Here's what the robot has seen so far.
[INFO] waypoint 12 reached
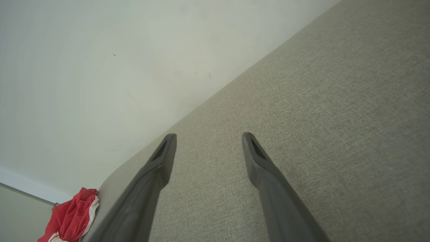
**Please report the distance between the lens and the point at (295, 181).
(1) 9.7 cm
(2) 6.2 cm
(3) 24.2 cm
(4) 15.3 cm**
4

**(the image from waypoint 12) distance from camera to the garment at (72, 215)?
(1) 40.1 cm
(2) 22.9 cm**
1

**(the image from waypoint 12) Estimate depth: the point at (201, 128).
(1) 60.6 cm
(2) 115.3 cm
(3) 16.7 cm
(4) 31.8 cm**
4

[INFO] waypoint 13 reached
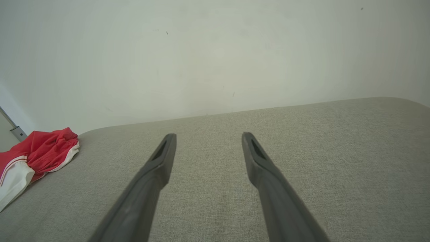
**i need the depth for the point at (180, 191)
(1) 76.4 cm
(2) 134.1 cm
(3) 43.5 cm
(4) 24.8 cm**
4

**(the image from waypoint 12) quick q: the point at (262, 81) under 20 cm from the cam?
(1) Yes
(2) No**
2

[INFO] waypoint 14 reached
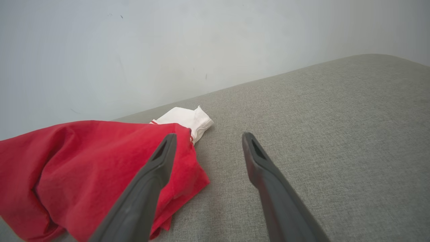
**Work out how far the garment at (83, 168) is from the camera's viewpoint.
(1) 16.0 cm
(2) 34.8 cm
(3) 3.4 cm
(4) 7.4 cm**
1

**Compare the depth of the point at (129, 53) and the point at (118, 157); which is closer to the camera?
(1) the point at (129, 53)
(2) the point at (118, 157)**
2

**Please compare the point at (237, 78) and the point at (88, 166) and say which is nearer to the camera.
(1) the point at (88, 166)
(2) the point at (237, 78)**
1

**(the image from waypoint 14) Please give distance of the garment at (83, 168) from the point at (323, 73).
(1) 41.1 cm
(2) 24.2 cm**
1

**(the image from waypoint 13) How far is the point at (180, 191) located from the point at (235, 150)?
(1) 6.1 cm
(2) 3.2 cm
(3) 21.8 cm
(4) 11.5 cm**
4

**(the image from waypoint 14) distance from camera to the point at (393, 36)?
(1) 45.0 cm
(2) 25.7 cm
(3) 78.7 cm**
1

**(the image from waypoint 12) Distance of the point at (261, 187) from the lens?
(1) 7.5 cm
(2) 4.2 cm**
1

